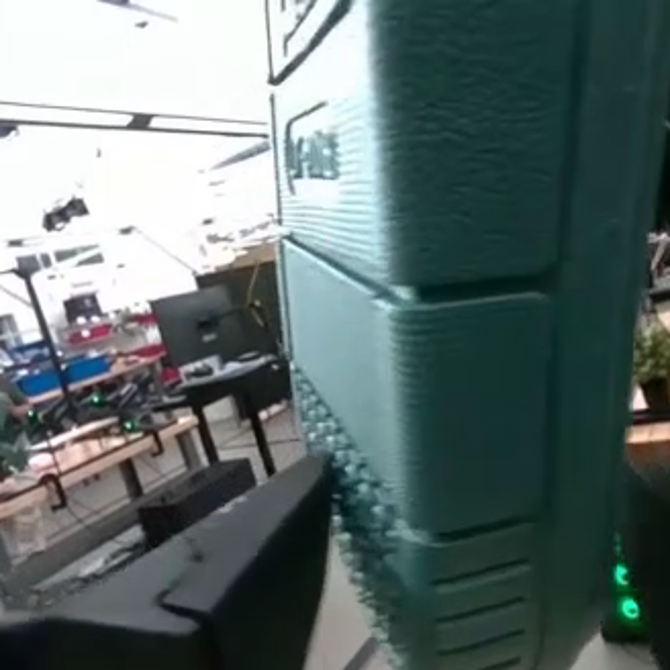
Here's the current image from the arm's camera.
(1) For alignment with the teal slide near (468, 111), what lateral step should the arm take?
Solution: 0.2 inches left
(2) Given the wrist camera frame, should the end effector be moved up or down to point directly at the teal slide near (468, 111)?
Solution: up
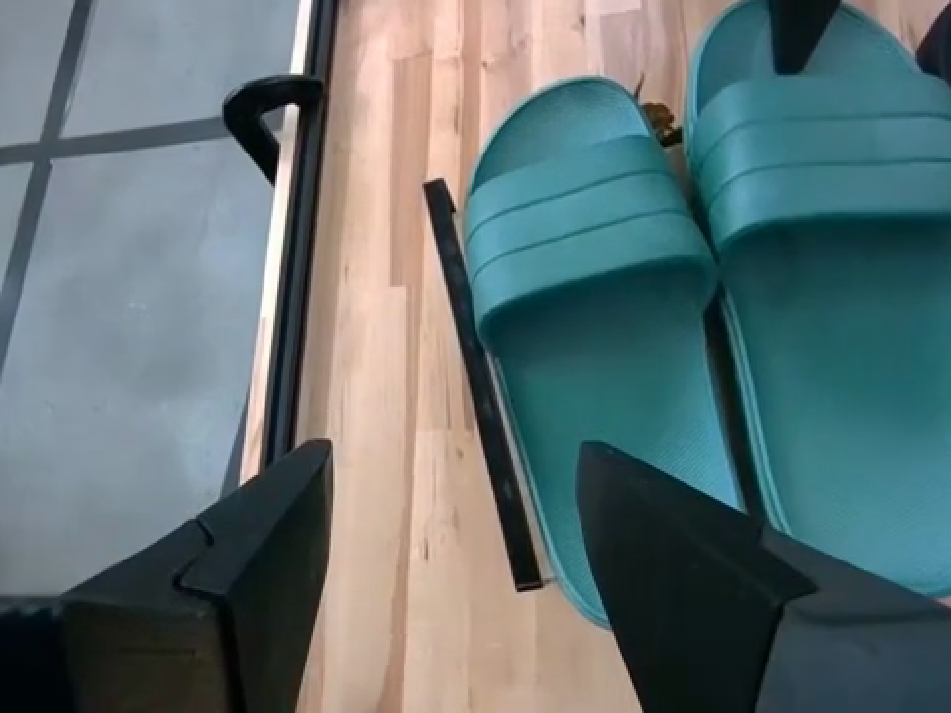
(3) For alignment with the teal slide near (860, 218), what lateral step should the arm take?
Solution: 6.3 inches right
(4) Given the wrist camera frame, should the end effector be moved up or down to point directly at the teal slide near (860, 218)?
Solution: up
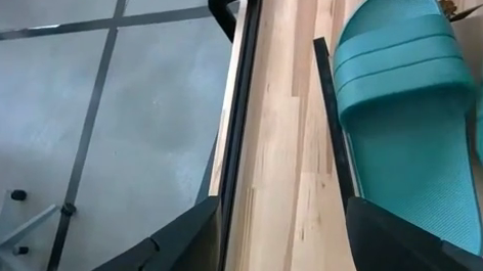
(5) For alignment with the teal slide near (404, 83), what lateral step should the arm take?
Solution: 3.9 inches right
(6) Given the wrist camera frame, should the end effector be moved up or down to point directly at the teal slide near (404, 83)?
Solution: up
